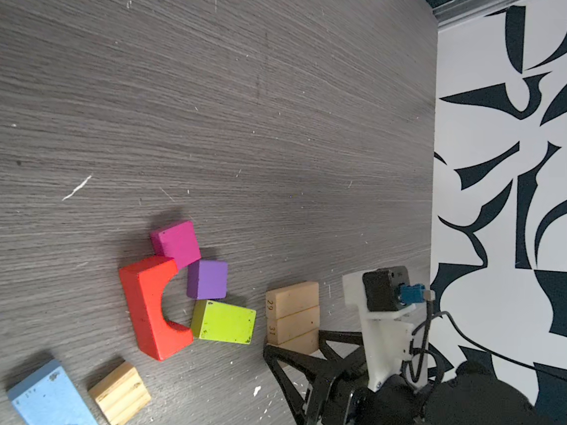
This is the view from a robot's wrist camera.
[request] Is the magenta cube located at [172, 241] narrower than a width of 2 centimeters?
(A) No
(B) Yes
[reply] A
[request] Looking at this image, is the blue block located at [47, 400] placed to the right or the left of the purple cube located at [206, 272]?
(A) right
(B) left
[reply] B
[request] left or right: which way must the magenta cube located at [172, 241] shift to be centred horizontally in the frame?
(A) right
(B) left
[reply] A
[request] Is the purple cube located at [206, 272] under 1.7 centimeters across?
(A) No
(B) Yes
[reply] A
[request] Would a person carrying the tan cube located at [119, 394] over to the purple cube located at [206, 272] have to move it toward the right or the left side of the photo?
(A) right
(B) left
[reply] A
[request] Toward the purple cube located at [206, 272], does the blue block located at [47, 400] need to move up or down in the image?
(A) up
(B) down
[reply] A
